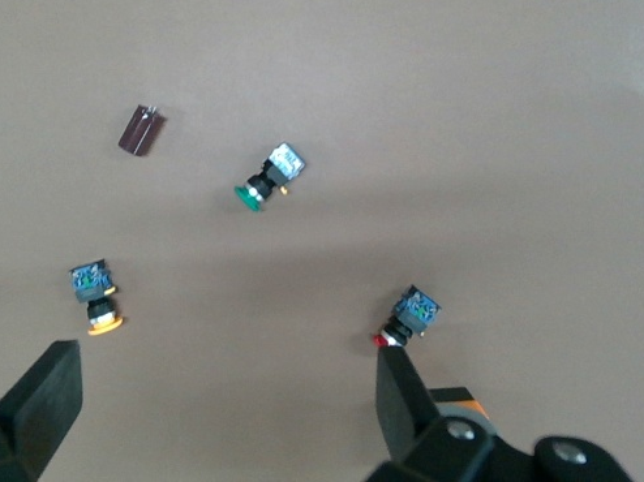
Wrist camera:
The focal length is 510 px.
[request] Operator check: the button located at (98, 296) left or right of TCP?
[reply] left
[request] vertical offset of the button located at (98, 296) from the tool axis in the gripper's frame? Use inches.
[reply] 4.9 in down
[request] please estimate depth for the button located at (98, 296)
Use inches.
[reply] ~22.0 in
